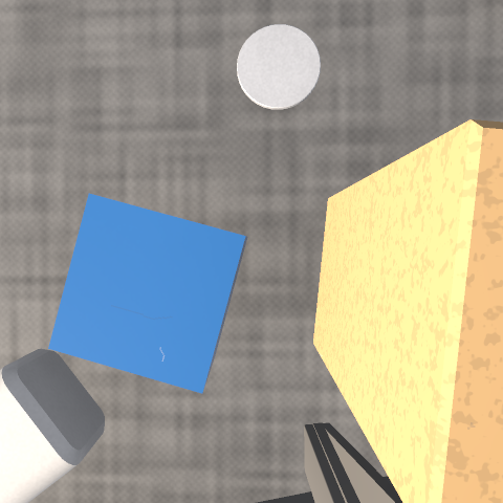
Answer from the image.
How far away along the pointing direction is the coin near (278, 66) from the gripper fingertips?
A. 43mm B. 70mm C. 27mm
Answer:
A
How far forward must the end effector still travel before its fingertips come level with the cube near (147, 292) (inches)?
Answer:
0.4in.
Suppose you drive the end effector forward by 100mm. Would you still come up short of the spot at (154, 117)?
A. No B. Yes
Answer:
A
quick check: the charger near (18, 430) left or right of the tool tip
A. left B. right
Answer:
A
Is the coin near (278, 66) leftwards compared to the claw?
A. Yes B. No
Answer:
B
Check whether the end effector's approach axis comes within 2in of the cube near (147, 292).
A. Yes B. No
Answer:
A
